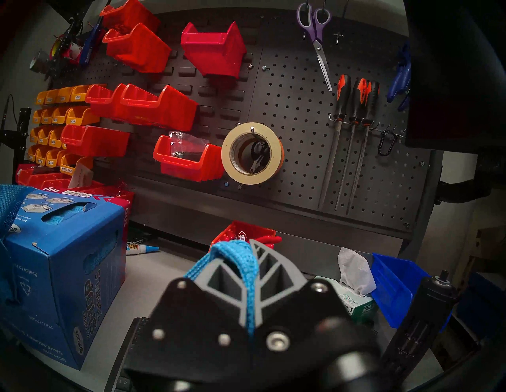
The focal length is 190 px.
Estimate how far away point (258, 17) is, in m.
0.440
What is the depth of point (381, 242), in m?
0.450
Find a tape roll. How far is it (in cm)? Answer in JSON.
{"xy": [236, 159], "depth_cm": 39.9}
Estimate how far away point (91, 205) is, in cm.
27.8
